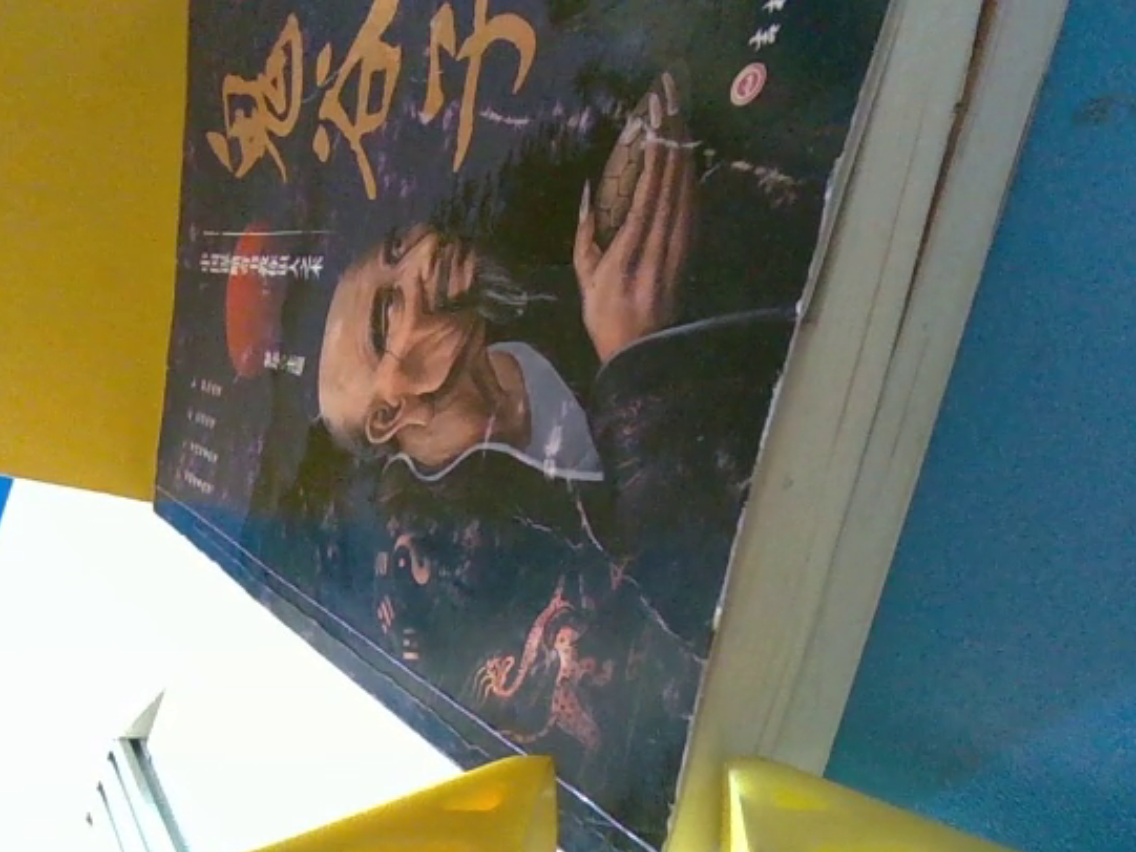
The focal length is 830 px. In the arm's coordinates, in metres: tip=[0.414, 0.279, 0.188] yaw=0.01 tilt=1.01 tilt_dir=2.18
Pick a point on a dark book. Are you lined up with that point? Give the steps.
Dark book: at (481, 418)
Going straight down, the gripper lands at: (635, 796)
Error right in the picture: about -0.026 m
Error up in the picture: about 0.052 m
Picture right, in the arm's axes = (cos(yaw), sin(yaw)) = (cos(0.01), sin(0.01)) = (1.000, 0.010)
Picture up, in the arm's axes = (-sin(yaw), cos(yaw)) = (-0.010, 1.000)
Move = error right * picture right + error up * picture up = -0.026 * (1.000, 0.010) + 0.052 * (-0.010, 1.000) = (-0.027, 0.052) m
New position = tip + move = (0.414, 0.279) + (-0.027, 0.052) = (0.387, 0.331) m
Length of the move = sqrt((-0.027)^2 + 0.052^2) = 0.059 m
Lined up (within 0.02 m)? 0.059 >= 0.02, so no
